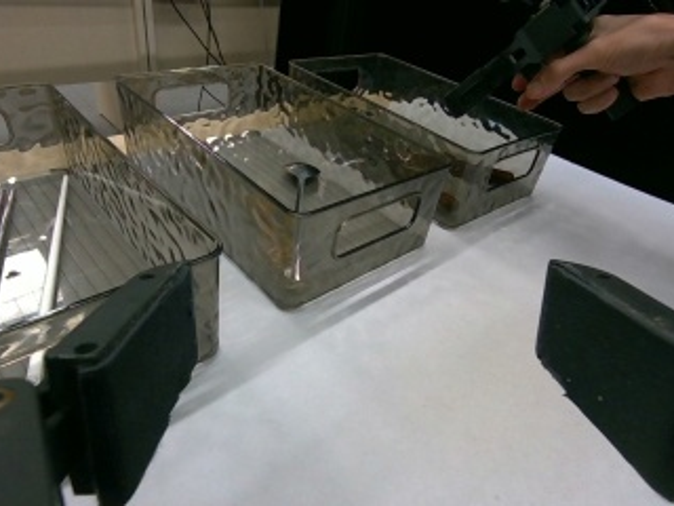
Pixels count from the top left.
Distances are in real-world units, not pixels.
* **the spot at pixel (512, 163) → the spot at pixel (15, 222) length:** 41 centimeters
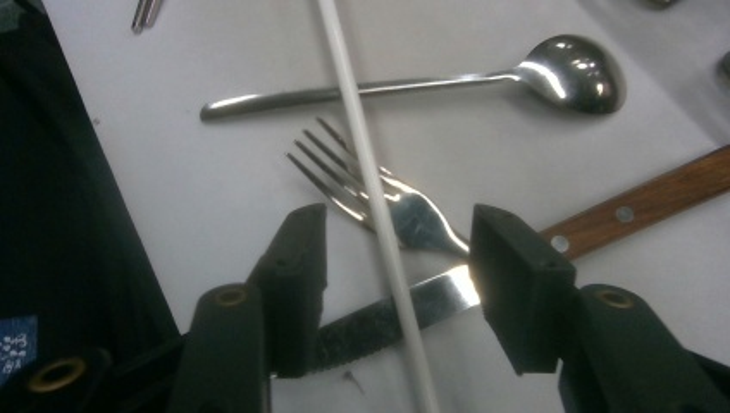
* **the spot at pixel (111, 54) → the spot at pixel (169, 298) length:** 12 centimeters
